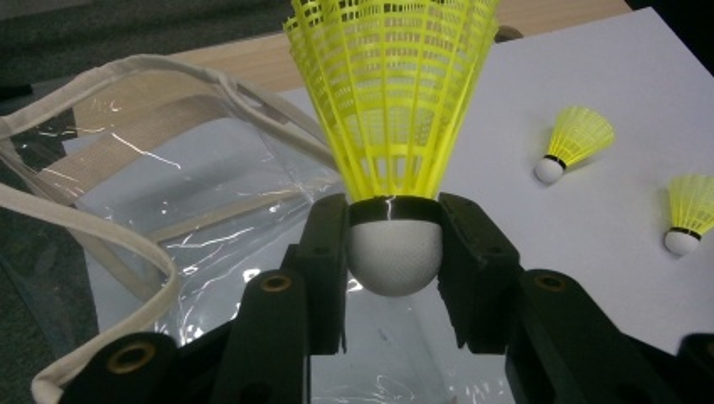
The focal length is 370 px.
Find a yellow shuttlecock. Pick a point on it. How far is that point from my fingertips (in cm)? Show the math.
Where the fingertips would meet: at (388, 226), depth ≈ 11.4 cm
Yellow shuttlecock: at (692, 186), depth ≈ 38.5 cm
Ahead = object depth - fingertip depth = 38.5 - 11.4 = 27.1 cm
Right of the fingertips ≈ 34.6 cm
Down from the fingertips ≈ -2.5 cm
Total distance = √(ahead² + right² + down²) = √(27.1² + 34.6² + (-2.5)²) = 44.0 cm
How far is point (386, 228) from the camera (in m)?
0.083
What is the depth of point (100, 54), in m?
1.163
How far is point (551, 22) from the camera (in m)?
0.523
